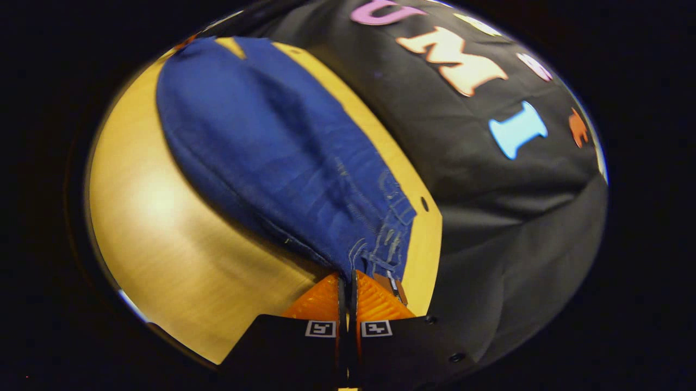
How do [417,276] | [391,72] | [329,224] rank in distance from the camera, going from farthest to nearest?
1. [391,72]
2. [417,276]
3. [329,224]

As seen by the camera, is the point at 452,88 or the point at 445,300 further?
the point at 445,300

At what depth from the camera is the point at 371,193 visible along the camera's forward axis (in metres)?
0.289

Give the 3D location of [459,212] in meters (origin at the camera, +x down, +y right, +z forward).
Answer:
(0.059, 0.464, 0.624)

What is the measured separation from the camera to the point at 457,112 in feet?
1.337

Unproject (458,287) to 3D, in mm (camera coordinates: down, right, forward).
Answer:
(403, 446, 517)

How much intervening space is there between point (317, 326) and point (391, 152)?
49.2 centimetres

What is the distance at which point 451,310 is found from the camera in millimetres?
440

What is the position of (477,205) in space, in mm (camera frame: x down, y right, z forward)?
(27, 522, 568)

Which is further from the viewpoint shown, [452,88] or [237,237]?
[452,88]

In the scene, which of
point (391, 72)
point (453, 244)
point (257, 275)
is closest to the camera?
point (257, 275)

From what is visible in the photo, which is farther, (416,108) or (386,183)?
(416,108)

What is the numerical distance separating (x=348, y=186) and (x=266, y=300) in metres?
0.194

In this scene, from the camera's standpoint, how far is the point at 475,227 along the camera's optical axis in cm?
61.7

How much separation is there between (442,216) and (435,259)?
33.4 cm

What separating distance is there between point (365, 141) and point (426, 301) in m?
0.419

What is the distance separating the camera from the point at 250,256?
124mm

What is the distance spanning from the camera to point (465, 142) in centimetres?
44.7

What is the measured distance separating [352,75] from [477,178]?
2.057 feet

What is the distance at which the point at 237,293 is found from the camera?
0.322ft

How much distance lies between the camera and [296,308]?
0.264 feet

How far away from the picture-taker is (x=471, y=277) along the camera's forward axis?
1.678ft

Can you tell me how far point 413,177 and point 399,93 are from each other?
0.332 meters
